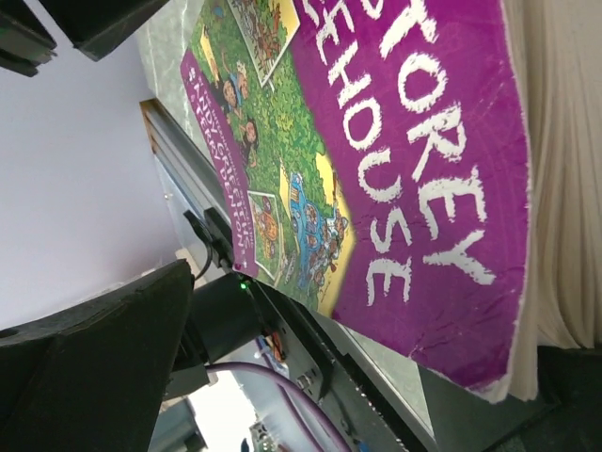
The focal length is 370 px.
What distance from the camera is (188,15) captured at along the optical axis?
0.238 metres

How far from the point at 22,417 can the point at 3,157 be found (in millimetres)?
462

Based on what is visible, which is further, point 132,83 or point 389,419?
point 132,83

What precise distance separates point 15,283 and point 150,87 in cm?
35.2

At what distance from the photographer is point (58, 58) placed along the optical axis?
0.378 m

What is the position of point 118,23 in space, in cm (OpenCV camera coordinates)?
(-6.9, -7.4, 13.4)

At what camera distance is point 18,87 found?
1.230 ft

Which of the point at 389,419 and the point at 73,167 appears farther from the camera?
the point at 73,167

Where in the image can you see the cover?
[423, 141]

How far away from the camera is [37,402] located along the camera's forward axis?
6.6 centimetres

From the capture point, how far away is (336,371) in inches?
10.31

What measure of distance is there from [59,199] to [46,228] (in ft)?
0.162

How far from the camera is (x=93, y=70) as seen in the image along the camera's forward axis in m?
0.404

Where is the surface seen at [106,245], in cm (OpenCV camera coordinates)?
(-31.1, 3.2, 56.5)

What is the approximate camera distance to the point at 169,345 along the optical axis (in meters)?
0.125

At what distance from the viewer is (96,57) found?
149 millimetres

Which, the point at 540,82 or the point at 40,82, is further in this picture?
the point at 40,82

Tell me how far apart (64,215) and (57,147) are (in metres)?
0.102
